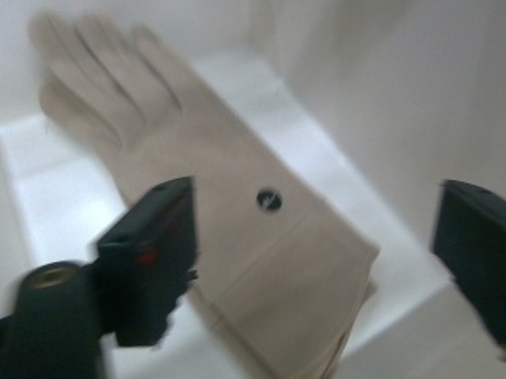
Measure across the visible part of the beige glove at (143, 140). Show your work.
Physical span: about 24.6 cm
Edge pixels: (29, 29), (345, 337)
Span in the image = sqrt((345 - 29)^2 + (337 - 29)^2) = 441 px
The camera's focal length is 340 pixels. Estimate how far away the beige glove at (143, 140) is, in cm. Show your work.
Depth = focal length * physical span / span in the image = 340 * 24.6 / 441 = 19.0 cm
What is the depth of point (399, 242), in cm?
21.8
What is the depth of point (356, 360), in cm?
18.1
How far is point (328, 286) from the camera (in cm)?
18.2
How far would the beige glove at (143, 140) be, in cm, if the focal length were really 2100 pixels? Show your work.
Depth = focal length * physical span / span in the image = 2100 * 24.6 / 441 = 117.1 cm
